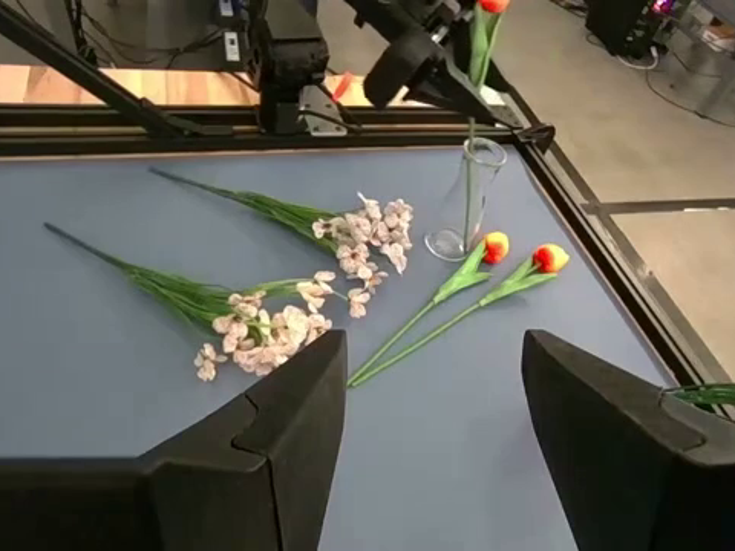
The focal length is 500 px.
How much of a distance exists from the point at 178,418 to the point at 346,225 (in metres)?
0.248

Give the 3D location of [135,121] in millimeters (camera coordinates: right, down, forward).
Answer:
(-271, -181, 598)

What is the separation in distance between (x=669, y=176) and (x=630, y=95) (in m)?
0.782

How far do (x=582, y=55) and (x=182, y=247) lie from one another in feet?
11.143

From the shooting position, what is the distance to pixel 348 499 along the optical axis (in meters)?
0.405

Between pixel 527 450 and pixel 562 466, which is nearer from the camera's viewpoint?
pixel 562 466

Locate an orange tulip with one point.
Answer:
(490, 6)

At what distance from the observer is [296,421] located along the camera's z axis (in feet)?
0.219

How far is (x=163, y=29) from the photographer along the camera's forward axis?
194.0 centimetres

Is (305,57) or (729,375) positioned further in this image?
(729,375)

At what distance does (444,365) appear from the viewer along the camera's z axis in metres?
0.502

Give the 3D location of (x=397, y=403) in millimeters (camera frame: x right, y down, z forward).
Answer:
(29, 120, 467)

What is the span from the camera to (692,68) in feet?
10.073

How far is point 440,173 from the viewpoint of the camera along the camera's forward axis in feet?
2.291

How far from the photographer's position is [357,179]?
2.157 feet

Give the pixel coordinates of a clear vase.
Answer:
(478, 195)

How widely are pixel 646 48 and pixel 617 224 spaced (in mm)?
1763

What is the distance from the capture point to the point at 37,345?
1.461ft

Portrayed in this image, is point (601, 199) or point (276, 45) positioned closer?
point (276, 45)
